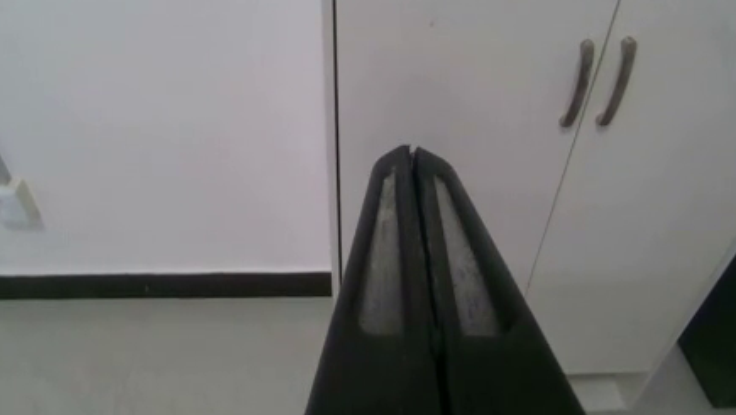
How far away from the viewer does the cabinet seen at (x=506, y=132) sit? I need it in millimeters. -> 535 mm.
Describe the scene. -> A black two-fingered gripper points toward a white cabinet with two doors and curved metallic handles. To the left is a plain pale wall with a dark baseboard, above a light floor. A small white fitting is partly visible on the wall at the left edge.
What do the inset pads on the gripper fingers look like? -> They are grey with a mottled, worn-looking surface.
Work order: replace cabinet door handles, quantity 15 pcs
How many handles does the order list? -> 15 pcs
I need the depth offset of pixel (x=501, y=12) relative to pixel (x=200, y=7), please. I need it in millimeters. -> -256 mm.
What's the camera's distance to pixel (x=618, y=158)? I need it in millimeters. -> 563 mm.
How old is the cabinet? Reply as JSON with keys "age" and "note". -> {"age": null, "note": "The cabinet's age can't be told from the photo."}
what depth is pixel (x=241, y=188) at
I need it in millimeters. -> 912 mm.
